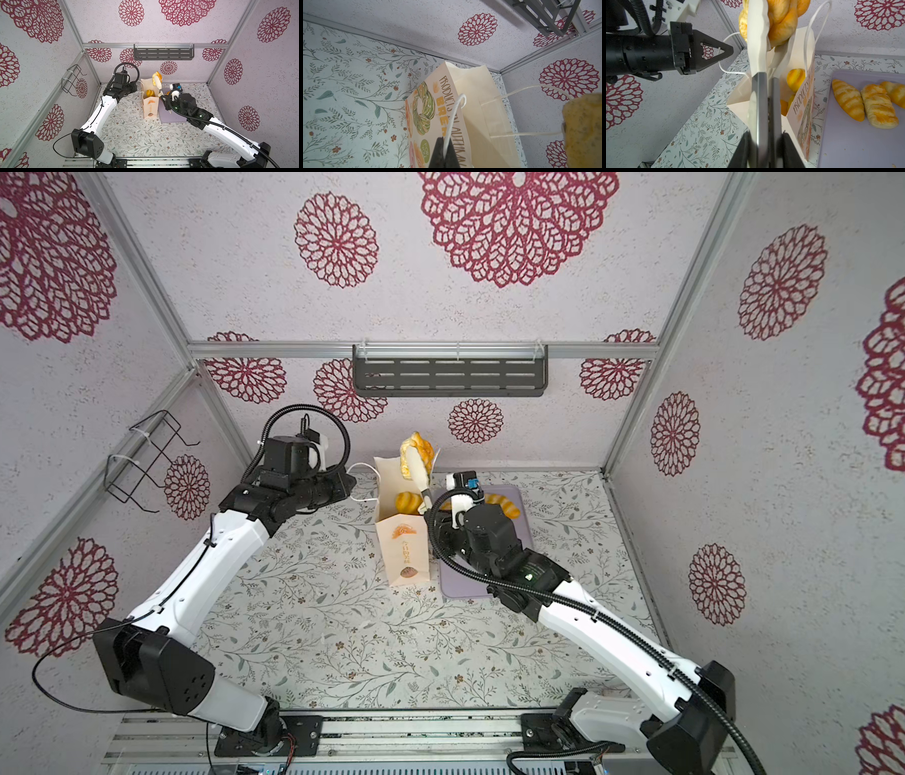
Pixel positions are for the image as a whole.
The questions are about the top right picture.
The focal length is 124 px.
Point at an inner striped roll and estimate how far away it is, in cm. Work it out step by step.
Location: (847, 99)
Opposite edges: (841, 107), (858, 90)
Apparent size = √((858 - 841)² + (107 - 90)²) = 24 px
Actual size ≈ 6.8 cm
Depth = focal length · actual size / apparent size = 124 · 6.8 / 24 = 35.1 cm
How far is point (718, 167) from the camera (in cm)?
41.4
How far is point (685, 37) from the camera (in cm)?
18.6
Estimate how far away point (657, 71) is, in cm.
19.5
